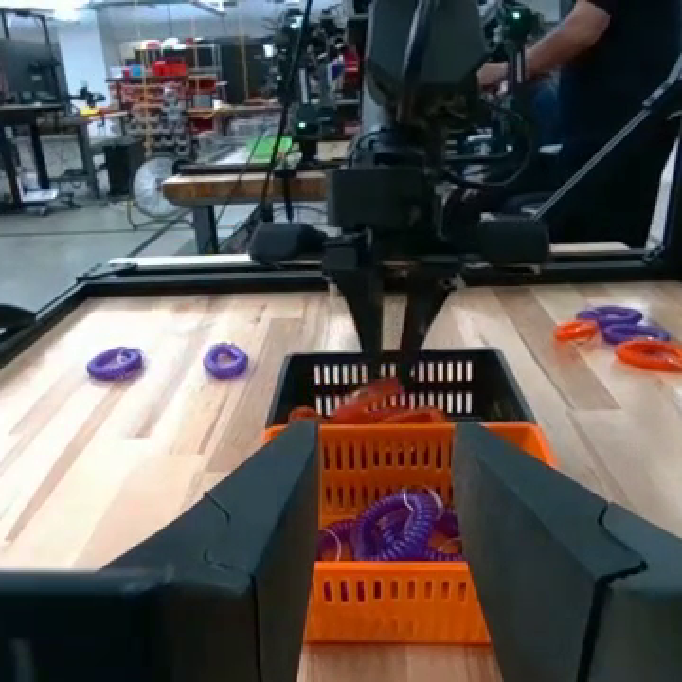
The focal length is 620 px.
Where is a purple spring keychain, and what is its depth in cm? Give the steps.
Position in the image: (116, 362)
Edge pixels: (88, 363), (141, 363)
Apparent span = 141 − 88 = 53 px
Real span ≈ 5.0 cm
Depth = focal length × real span ÷ apparent span = 620 × 5.0 ÷ 53 = 58.5 cm
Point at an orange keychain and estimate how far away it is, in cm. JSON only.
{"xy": [650, 353], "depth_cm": 55.9}
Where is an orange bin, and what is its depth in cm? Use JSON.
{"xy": [381, 599], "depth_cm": 26.8}
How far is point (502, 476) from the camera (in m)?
0.085
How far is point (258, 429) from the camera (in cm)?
47.1
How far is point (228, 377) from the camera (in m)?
0.559
